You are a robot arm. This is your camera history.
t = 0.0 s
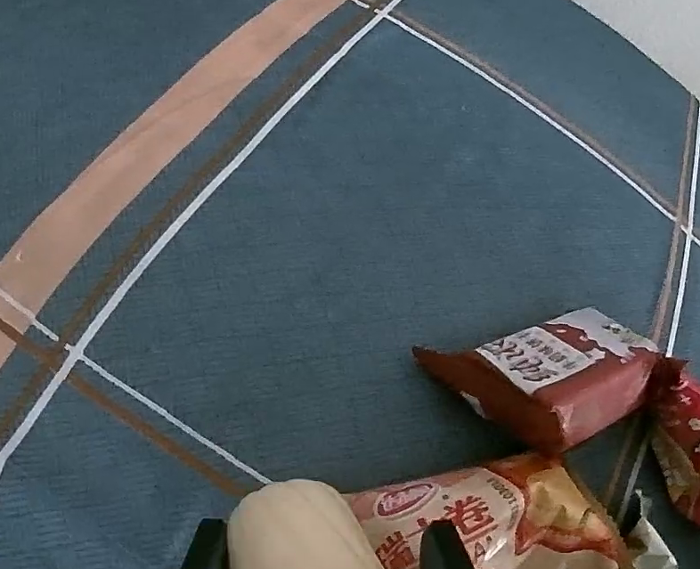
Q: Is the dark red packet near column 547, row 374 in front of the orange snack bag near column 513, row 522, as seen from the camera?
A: no
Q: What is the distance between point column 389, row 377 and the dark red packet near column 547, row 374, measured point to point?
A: 2.0 inches
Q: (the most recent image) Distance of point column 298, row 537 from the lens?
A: 3.8 inches
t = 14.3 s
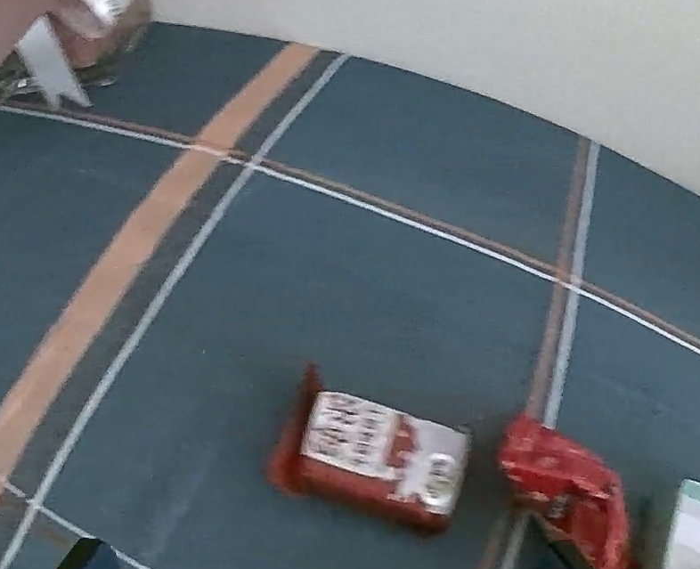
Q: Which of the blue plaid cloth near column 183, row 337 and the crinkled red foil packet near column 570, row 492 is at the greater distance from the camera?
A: the blue plaid cloth
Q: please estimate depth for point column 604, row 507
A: 6.8 inches
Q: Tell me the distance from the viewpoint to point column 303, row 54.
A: 15.8 inches
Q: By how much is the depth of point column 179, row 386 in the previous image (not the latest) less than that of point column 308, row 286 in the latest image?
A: 4.5 inches
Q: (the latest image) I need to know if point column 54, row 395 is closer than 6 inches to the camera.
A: no
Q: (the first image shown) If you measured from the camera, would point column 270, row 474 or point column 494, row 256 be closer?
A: point column 270, row 474
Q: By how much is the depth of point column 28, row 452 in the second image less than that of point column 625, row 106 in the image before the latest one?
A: 3.4 inches
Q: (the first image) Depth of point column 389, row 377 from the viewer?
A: 7.0 inches
